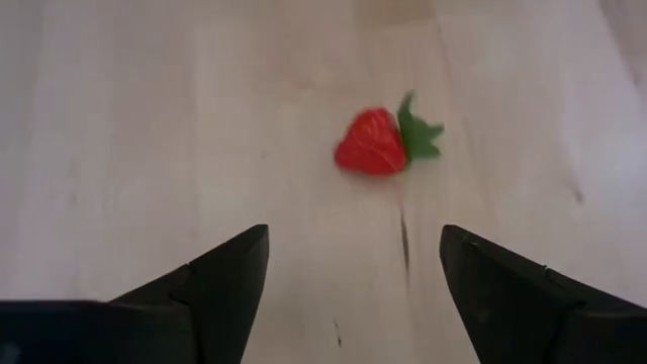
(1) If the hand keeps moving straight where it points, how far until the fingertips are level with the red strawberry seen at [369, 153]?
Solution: Still 0.040m.
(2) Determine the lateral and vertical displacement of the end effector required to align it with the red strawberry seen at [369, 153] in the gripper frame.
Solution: Shift 0.008m to the right and 0.021m up.
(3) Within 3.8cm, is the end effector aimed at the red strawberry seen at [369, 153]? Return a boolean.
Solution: True
